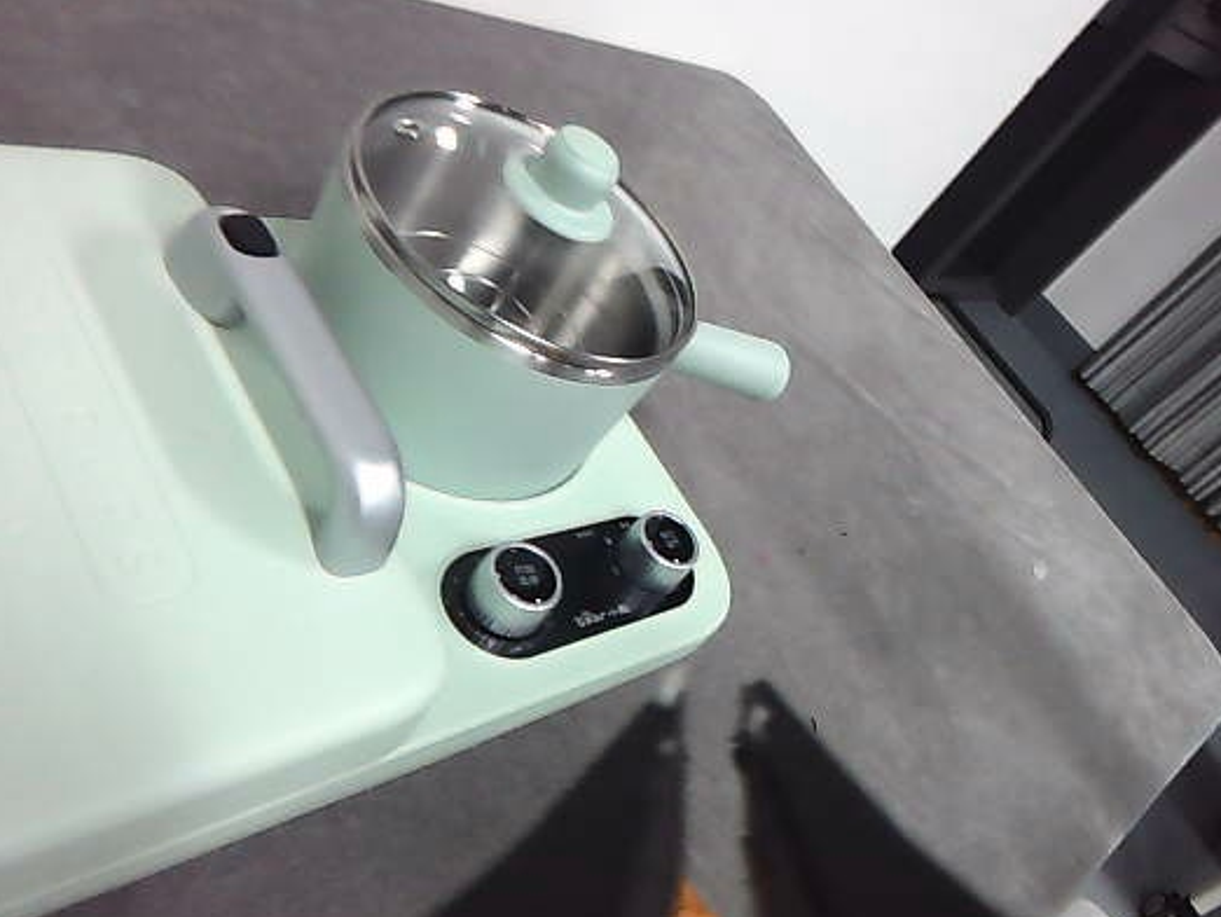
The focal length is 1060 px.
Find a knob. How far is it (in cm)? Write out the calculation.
Position in the image: (513, 581)
Edges: (478, 624), (548, 554)
Span in pixels = √((548 - 478)² + (624 - 554)²) = 99 px
True span ≈ 3.9 cm
Depth = focal length × true span / span in pixels = 1060 × 3.9 / 99 = 41.8 cm
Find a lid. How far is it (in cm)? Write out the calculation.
Position in the image: (506, 218)
Edges: (352, 141), (693, 317)
Span in pixels = √((693 - 352)² + (317 - 141)²) = 384 px
True span ≈ 15.5 cm
Depth = focal length × true span / span in pixels = 1060 × 15.5 / 384 = 42.8 cm
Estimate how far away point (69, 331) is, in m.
0.34
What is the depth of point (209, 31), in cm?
64.3
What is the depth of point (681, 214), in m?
0.86
